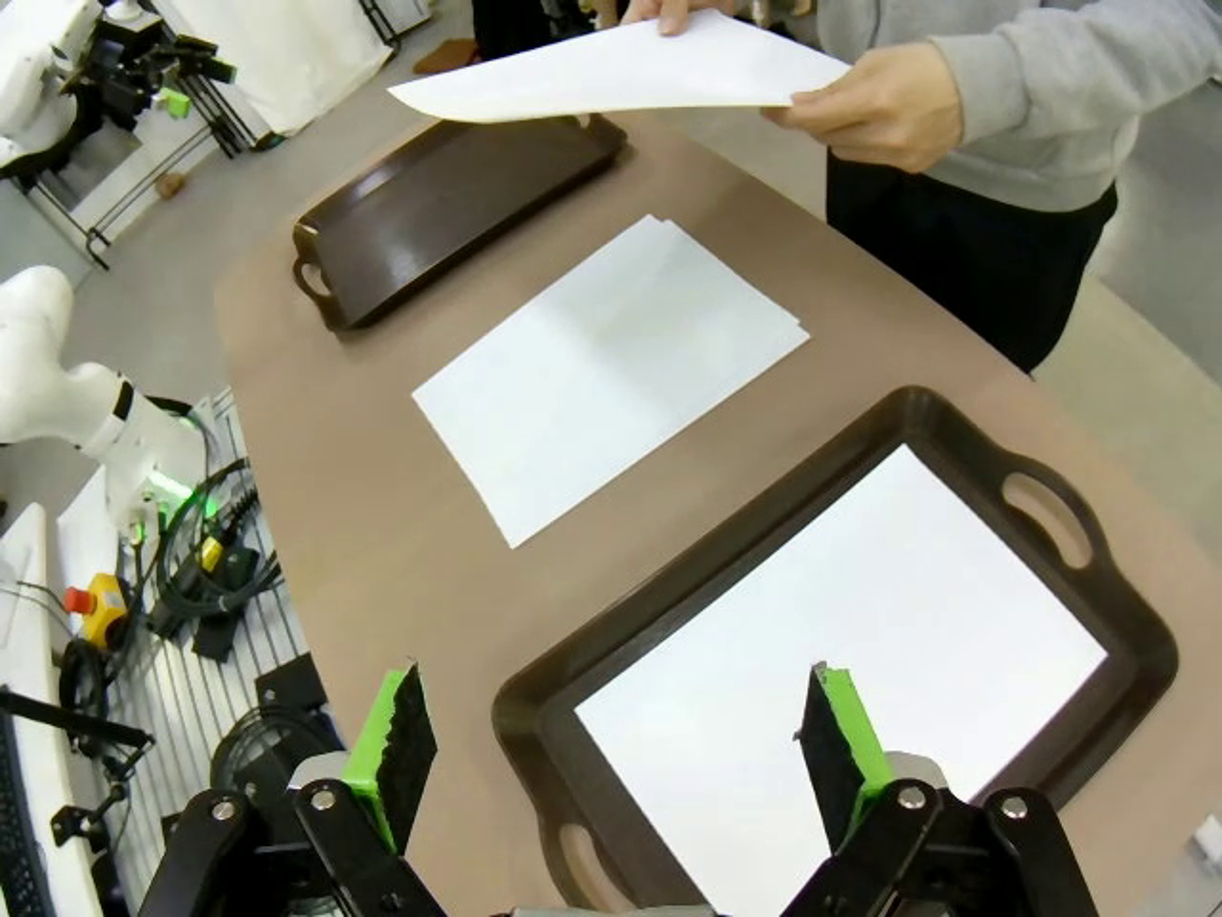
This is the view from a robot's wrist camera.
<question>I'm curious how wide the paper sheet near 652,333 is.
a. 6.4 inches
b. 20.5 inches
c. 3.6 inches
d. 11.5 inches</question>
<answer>d</answer>
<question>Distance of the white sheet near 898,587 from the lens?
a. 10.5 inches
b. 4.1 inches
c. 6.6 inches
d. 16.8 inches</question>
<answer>d</answer>
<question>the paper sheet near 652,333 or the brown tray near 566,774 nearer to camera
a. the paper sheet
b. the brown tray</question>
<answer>b</answer>
